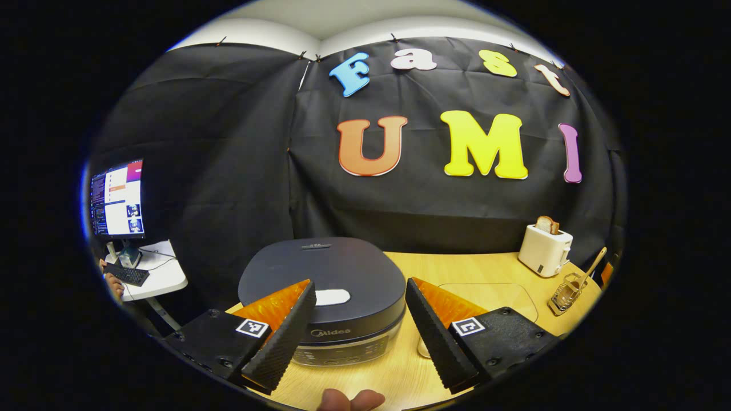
Q1. What distance separates the surface at (x=421, y=78) from the surface at (x=470, y=223) in centimeters?
A1. 72.1

Q2. Give the depth of the surface at (x=492, y=120) relative to the camera. Answer in centimeters.
A2. 47.1

Q3. Could you estimate how far the surface at (x=421, y=78) is from the camera in centimeters?
A3. 56.8

Q4. i need the depth for the surface at (x=486, y=224)
Answer in centimeters.
A4. 56.8

Q5. Tell me how far into the scene the surface at (x=390, y=204) sits, measured from the camera. Answer in centimeters.
A5. 69.5

Q6. i need the depth for the surface at (x=286, y=238)
Answer in centimeters.
A6. 89.0

Q7. i need the depth for the surface at (x=487, y=269)
Answer in centimeters.
A7. 47.5

Q8. How much distance separates the camera from the surface at (x=470, y=223) in centimeters?
A8. 59.3

